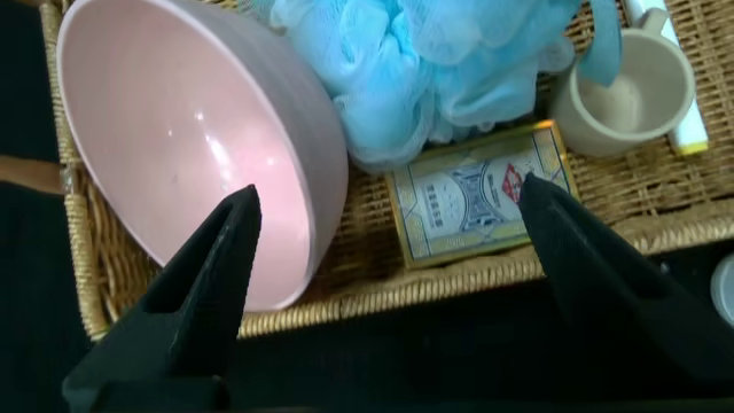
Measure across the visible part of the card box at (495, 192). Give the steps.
Real size ≈ 9.5 cm
Edge pixels: (395, 219), (568, 173)
Size in pixels = √((568 - 395)² + (219 - 173)²) = 179 px
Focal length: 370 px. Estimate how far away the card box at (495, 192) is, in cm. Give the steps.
Distance = focal length × real size / size in pixels = 370 × 9.5 / 179 = 19.6 cm
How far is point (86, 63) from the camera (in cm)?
16.3
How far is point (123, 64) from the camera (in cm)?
17.2
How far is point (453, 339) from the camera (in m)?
0.219
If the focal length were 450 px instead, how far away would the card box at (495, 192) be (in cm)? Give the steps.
Distance = focal length × real size / size in pixels = 450 × 9.5 / 179 = 23.9 cm
